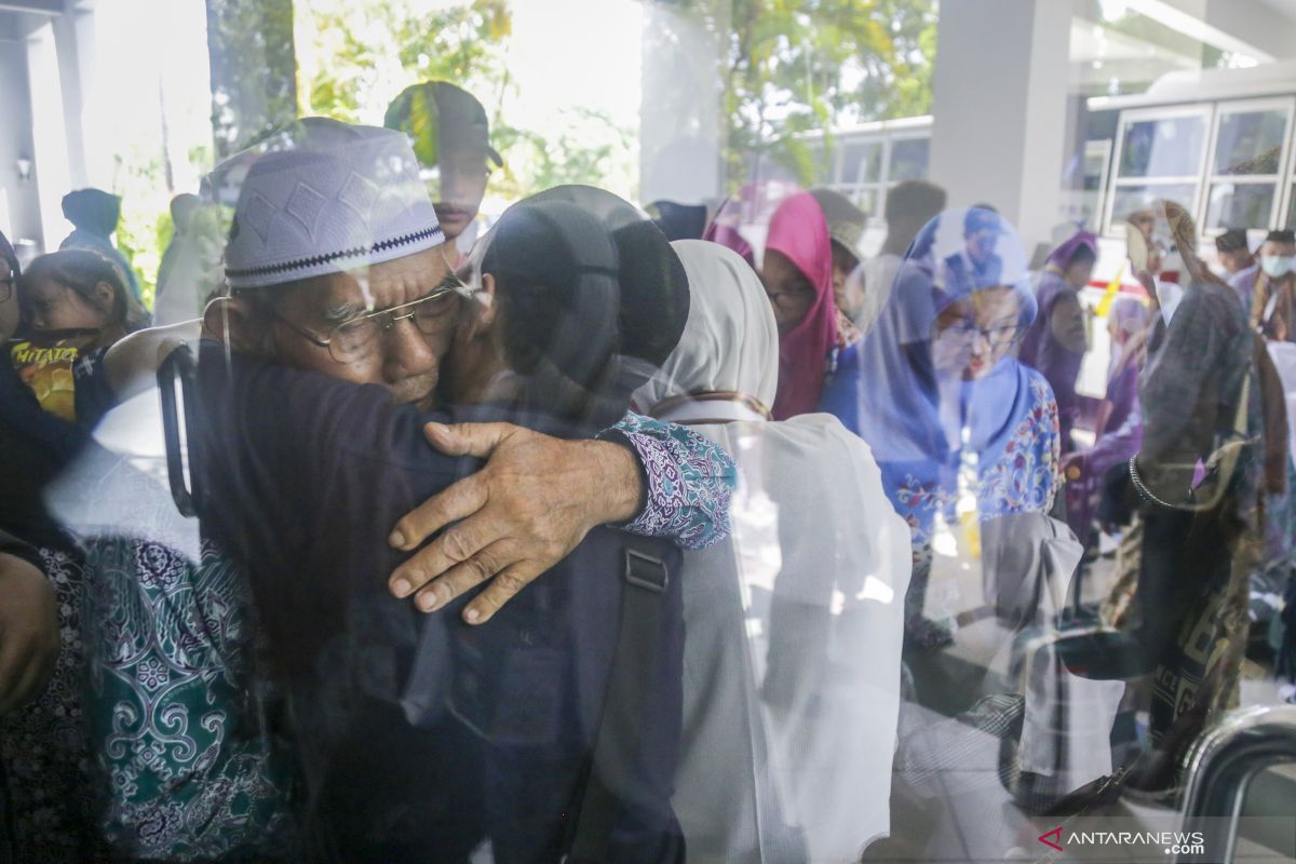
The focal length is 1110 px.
**Roughly how long would you say the woman wearing face mask at pixel [1192, 507] is?**
Maybe 1.57 m.

**Let's figure out how wide the blue hijab at pixel [941, 401] is.**
0.47 m, roughly.

**Of the two, the blue hijab at pixel [941, 401] and the woman wearing face mask at pixel [1192, 507], which one is farther back?**
The woman wearing face mask, by depth.

**Length of the straight line joining the woman wearing face mask at pixel [1192, 507] and the blue hijab at pixel [941, 401]?**
approx 1.14 m

**Can the hand, opened 1 m, get around the woman wearing face mask at pixel [1192, 507]? (yes/no)**
Yes.

